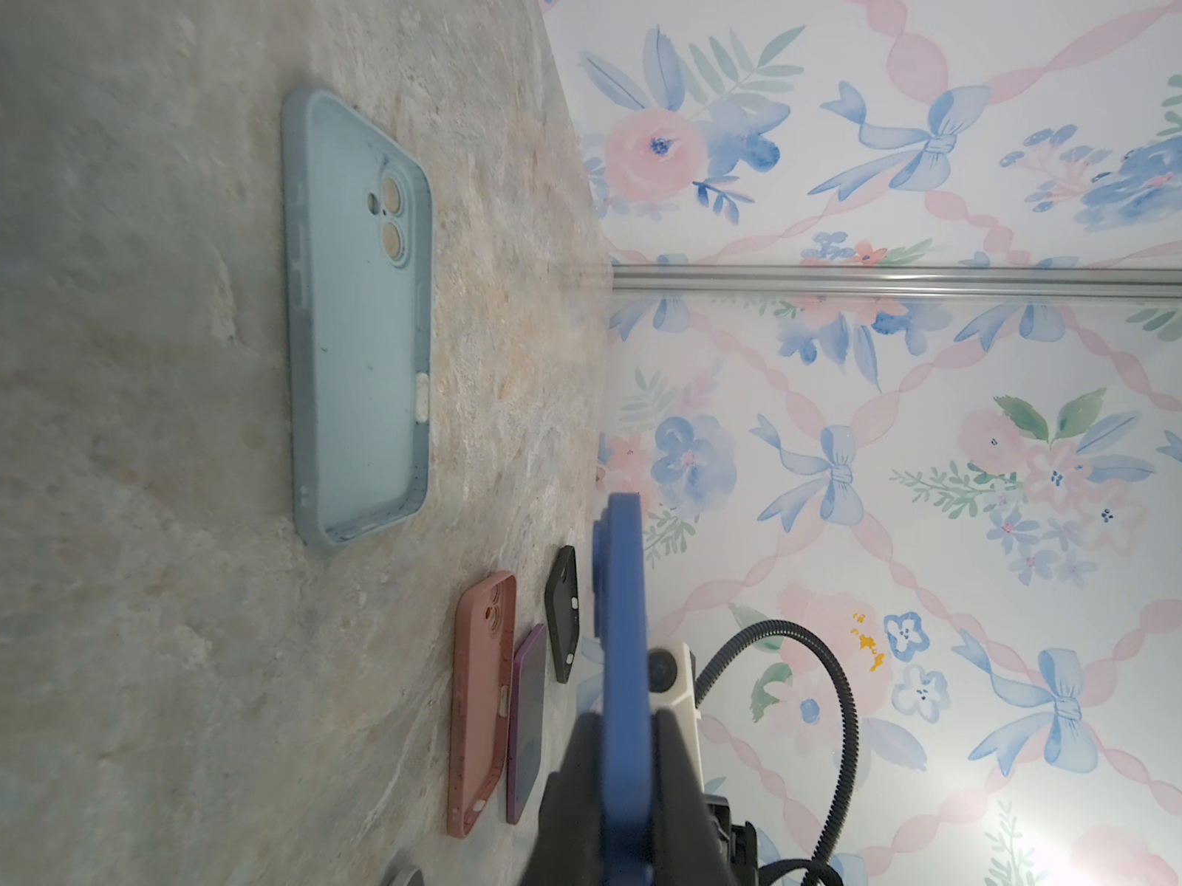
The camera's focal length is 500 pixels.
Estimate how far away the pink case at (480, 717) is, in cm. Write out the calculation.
True span ≈ 15.9 cm
Edges: (476, 822), (487, 578)
Apparent span = √((487 − 476)² + (822 − 578)²) = 244 px
Depth = focal length × true span / apparent span = 500 × 15.9 / 244 = 32.6 cm
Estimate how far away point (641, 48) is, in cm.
45.7
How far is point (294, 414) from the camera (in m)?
0.172
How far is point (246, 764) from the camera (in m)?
0.162
